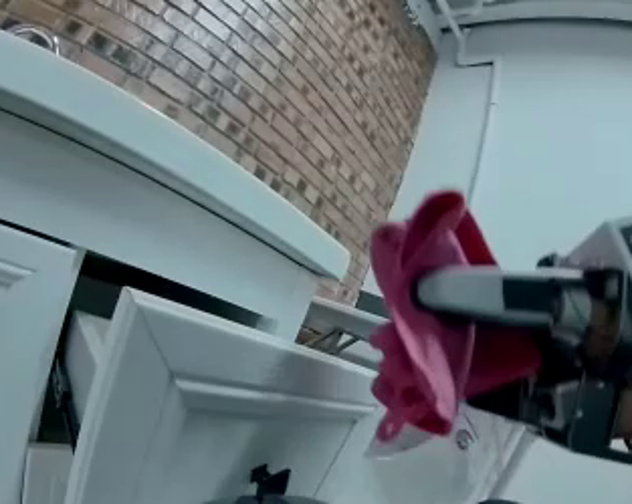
Point <106, 77> is at a depth of 24.2 inches.
Point <378, 134> appears at a camera distance of 55.3 inches.
The distance from point <172, 257> to point <479, 498> is 32.9 inches.
When point <93, 164> and point <172, 257> are compared by distance to the camera, the closer is point <93, 164>.
The distance of point <378, 134> from point <168, 75> is about 36.5 inches.
From the camera's viewpoint, the closer of point <479, 498> and point <354, 148> is point <479, 498>.
Point <168, 75> has a depth from the camera of 28.7 inches.
The real-world distance between point <93, 164> and point <106, 77> is approximately 22.4 inches.
